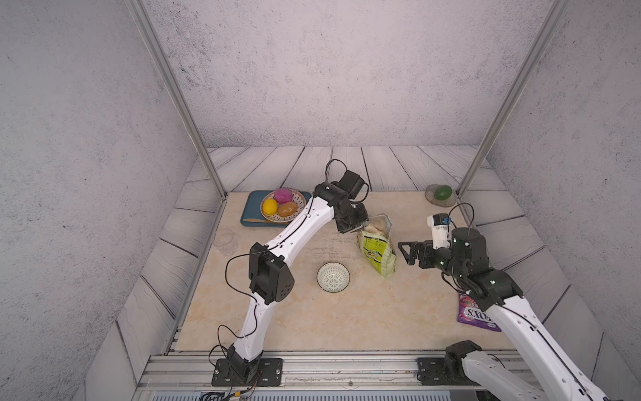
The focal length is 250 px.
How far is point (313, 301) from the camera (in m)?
0.893
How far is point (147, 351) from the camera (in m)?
0.763
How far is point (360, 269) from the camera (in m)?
0.974
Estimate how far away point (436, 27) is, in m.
0.764
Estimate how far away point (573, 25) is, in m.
0.693
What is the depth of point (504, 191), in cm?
97.3
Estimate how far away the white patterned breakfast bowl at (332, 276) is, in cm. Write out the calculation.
Physical span ≈ 11.8 cm
Edges: (321, 288), (344, 265)
Span in the image = √((344 − 321)² + (288 − 265)²) = 33 px
Distance from the camera = focal length × physical span ÷ span in the image = 250 × 11.8 ÷ 33 = 89.4 cm
